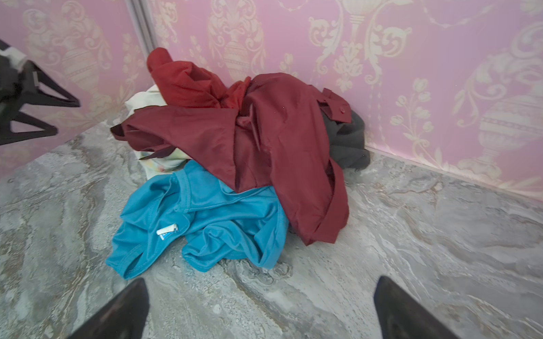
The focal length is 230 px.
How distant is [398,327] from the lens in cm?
8.2

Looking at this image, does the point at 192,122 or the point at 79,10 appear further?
the point at 79,10

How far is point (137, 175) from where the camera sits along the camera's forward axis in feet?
1.495

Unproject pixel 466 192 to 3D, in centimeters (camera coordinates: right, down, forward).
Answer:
(34.4, 3.7, 43.2)

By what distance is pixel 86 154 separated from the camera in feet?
1.642

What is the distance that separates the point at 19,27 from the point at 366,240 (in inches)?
30.83

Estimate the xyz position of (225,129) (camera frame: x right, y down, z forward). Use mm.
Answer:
(-71, -58, 348)

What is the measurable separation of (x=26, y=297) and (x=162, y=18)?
0.656m

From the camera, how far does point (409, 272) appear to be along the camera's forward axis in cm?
33.5

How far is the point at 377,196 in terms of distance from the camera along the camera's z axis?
1.391 ft

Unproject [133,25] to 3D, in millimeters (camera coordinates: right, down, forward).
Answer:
(-410, -400, 639)

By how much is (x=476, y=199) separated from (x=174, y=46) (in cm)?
80.0

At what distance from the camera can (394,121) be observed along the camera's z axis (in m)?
0.479

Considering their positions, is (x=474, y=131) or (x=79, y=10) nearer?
(x=474, y=131)

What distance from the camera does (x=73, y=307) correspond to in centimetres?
29.6

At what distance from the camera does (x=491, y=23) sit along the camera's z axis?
33.3 centimetres

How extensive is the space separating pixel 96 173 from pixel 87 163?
0.044 metres

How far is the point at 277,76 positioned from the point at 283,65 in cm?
8.5

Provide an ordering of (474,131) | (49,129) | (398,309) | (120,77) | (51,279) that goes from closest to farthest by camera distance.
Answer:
1. (398,309)
2. (51,279)
3. (49,129)
4. (474,131)
5. (120,77)

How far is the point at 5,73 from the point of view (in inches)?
10.90

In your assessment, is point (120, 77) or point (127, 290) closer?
point (127, 290)

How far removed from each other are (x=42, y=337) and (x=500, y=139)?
724mm

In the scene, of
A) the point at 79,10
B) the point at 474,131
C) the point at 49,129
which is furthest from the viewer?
the point at 79,10
